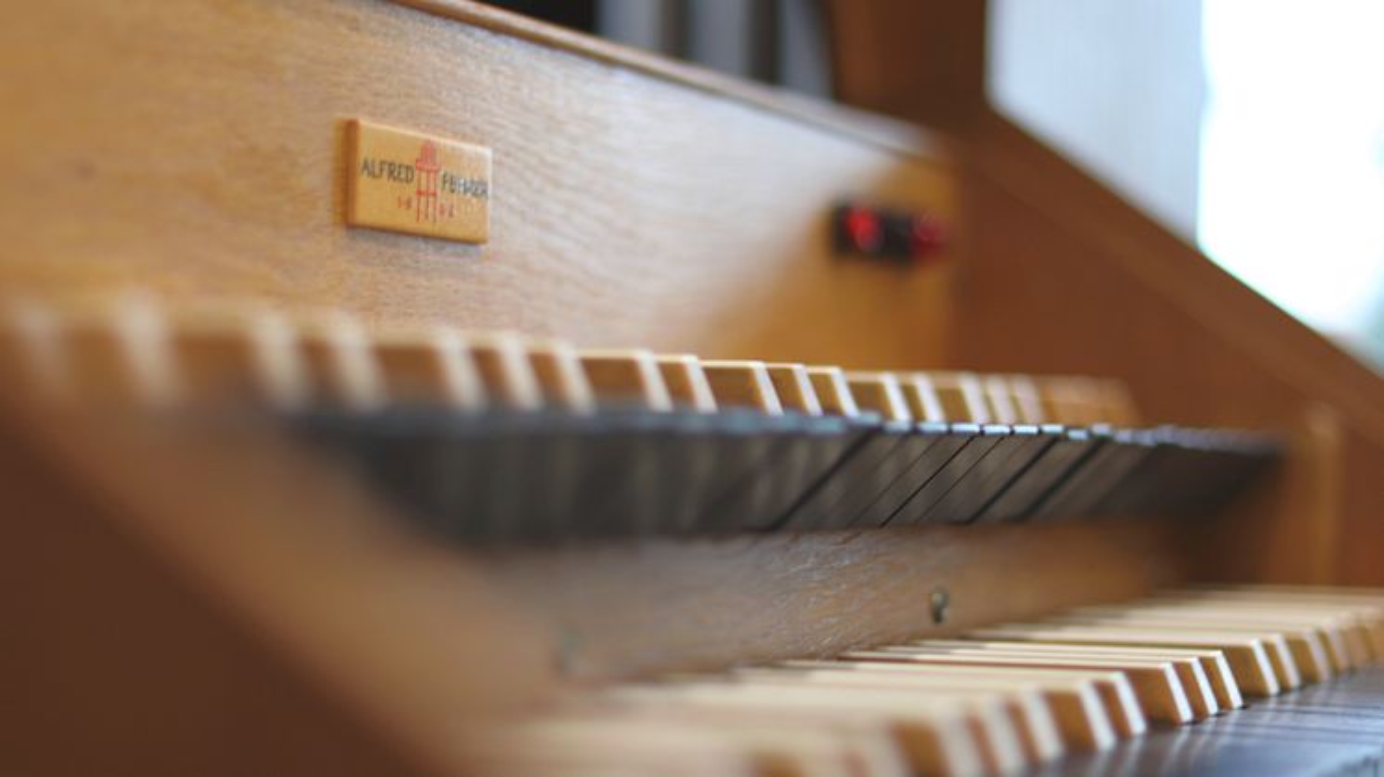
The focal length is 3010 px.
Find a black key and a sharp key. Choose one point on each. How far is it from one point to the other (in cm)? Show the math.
Black key: at (950, 473), depth ≈ 65.9 cm
Sharp key: at (1013, 700), depth ≈ 56.5 cm
Offset in the image plane ≈ 4.0 cm
Depth offset = 65.9 − 56.5 = 9.4 cm
Straight-line distance = √(offset in the image plane² + depth offset²) = √(4.0² + 9.4²) = 10.2 cm
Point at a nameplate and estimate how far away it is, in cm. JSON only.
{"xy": [416, 184], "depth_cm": 68.3}
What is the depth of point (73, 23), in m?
0.585
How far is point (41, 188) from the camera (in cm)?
57.5
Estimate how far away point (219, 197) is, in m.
0.623
